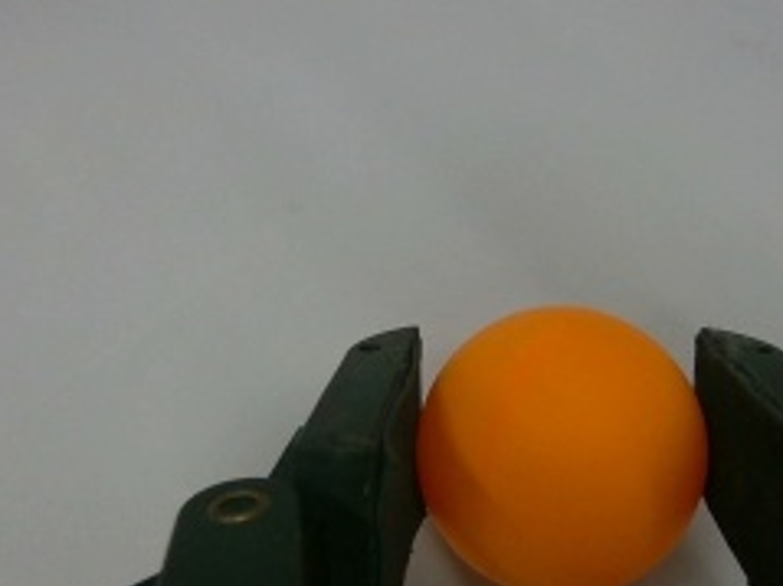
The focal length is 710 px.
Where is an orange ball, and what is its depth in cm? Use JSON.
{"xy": [561, 456], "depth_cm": 7.6}
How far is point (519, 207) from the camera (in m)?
0.137
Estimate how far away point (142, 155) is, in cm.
13.8
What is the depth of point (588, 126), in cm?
14.6
